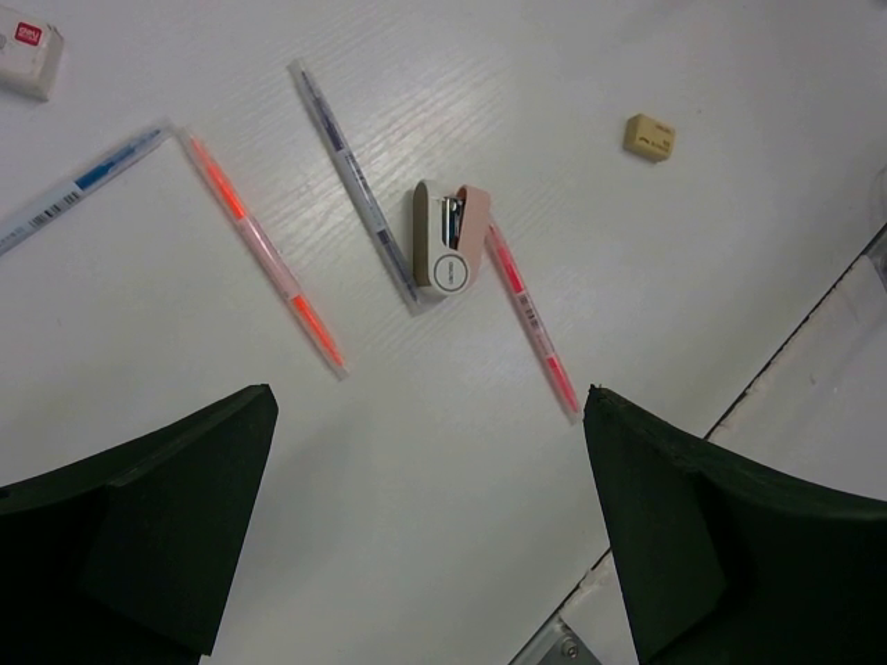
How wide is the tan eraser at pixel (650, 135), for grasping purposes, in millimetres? 36 millimetres
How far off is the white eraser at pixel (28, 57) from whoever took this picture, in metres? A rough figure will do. 0.24 metres
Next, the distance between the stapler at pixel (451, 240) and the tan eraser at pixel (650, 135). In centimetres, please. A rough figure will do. 17 centimetres
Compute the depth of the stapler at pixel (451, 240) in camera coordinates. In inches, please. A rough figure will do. 12 inches
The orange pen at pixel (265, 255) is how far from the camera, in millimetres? 286 millimetres
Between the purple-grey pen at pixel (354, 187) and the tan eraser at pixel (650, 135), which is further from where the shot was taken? The tan eraser
